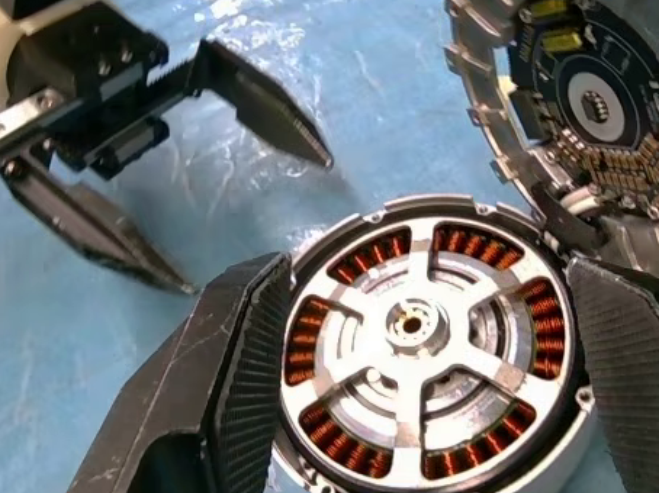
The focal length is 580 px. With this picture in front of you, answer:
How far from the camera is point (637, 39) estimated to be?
9.7 centimetres

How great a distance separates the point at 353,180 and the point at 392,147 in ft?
0.078

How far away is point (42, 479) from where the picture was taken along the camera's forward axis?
0.198 meters

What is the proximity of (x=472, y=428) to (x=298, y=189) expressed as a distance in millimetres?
141

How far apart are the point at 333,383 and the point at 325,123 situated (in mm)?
154

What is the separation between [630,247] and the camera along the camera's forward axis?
125mm

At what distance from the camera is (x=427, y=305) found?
15.1cm

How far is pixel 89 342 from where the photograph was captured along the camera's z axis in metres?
0.231

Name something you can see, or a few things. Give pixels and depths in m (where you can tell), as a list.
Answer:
- round finned lid [632, 83]: 0.105 m
- ring [433, 364]
- spoked rotor [405, 325]: 0.151 m

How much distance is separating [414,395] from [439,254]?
4.2 cm

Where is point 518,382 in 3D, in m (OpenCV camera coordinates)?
(0.044, 0.031, 0.131)

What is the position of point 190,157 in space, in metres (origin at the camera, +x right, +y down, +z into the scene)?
(-0.069, -0.045, 0.289)

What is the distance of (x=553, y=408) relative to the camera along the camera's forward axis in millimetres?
124

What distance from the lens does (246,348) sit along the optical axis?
75 mm

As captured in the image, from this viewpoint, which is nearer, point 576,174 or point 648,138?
point 648,138

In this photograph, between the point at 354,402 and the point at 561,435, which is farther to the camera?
the point at 354,402

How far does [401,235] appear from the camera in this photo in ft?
0.561

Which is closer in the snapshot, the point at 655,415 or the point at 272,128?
the point at 655,415
